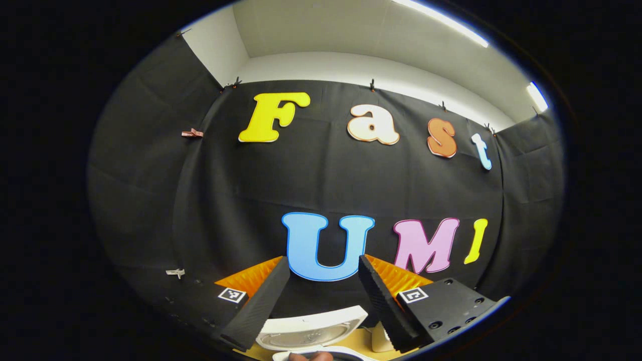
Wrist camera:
Input: Camera-to-point at [296, 112] range (mm)? No need to be exact.
Output: 660
Input: Camera-to-point at [388, 289] range (mm)? No need to be exact.
Output: 75
Input: Camera-to-point at [282, 102] range (mm)? No need to be exact.
Output: 669
Input: Camera-to-point at [310, 206] range (mm)? No need to be exact.
Output: 565
Input: Camera-to-point at [205, 154] range (mm)? No need to be exact.
Output: 575
Input: Camera-to-point at [331, 270] range (mm)? No need to be exact.
Output: 508
Input: Say how far the point at [282, 102] is from the point at [388, 289]. In mm, please. No need to be exact.
Output: 829
Input: Give me the direct distance from the point at [310, 206] to the point at [296, 112]. In mm, please. No need to be exact.
Output: 479
